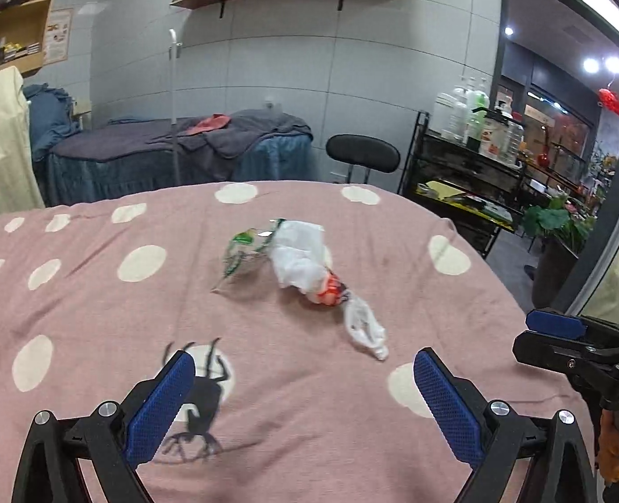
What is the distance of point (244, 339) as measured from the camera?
0.211m

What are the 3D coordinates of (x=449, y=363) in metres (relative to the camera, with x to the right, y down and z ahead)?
(0.142, 0.109, 0.233)

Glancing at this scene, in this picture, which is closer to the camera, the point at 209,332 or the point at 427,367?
the point at 427,367

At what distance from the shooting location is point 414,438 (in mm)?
152

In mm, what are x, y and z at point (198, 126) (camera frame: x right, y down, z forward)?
(-368, -426, 800)

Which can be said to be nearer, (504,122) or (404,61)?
(504,122)

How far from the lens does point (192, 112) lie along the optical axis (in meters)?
1.462

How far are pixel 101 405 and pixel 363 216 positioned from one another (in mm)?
368

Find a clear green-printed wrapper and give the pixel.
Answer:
[244,247]

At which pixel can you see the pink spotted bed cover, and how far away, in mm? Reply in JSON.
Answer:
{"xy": [81, 332], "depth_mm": 196}

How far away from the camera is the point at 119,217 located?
38.9cm

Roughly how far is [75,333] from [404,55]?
139.7 cm

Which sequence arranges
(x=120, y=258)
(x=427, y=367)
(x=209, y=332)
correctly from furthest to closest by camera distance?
1. (x=120, y=258)
2. (x=209, y=332)
3. (x=427, y=367)

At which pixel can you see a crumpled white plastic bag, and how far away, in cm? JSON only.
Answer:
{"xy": [300, 256], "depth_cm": 24.6}

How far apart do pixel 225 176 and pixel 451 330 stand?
72.7 centimetres

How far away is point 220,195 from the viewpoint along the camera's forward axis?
0.421 m

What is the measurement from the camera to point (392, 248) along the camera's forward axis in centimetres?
33.7

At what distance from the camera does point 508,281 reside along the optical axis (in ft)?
6.190

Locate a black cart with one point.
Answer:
[465, 185]

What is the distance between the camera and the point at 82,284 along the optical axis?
0.252 metres

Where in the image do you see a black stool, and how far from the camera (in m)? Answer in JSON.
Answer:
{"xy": [363, 154], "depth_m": 1.068}

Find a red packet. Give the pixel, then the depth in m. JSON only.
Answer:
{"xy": [331, 290], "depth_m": 0.258}

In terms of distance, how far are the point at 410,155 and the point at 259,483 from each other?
131.5cm
